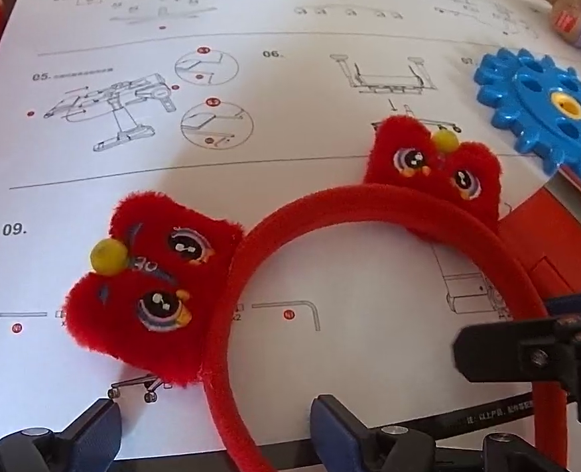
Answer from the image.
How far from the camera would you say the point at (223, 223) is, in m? about 0.180 m
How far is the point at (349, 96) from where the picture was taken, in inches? about 10.5 in
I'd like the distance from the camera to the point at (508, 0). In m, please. about 0.391 m
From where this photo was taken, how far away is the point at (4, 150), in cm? about 21.7 cm
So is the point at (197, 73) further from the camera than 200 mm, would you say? yep
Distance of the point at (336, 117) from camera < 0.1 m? nope
